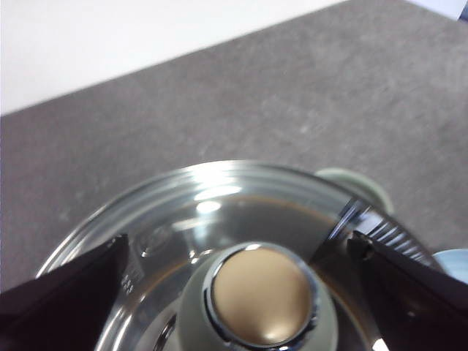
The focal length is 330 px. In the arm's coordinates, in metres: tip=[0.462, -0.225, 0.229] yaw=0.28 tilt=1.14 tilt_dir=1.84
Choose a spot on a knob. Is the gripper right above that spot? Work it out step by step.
Knob: at (262, 296)
Spot straight below the gripper: (239, 260)
Gap right in the picture ~ 0.009 m
Gap up in the picture ~ -0.016 m
Picture right, in the arm's axes = (cos(yaw), sin(yaw)) = (cos(0.28), sin(0.28)) = (0.961, 0.276)
Picture up, in the arm's axes = (-sin(yaw), cos(yaw)) = (-0.276, 0.961)
Move = gap right * picture right + gap up * picture up = 0.009 * (0.961, 0.276) + (-0.016) * (-0.276, 0.961) = (0.013, -0.013) m
Goal = tip + move = (0.462, -0.225) + (0.013, -0.013) = (0.475, -0.238) m
Distance to move = sqrt(0.013**2 + (-0.013)**2) = 0.018 m
Lined up (within 0.02 m)? 0.018 < 0.02, so yes
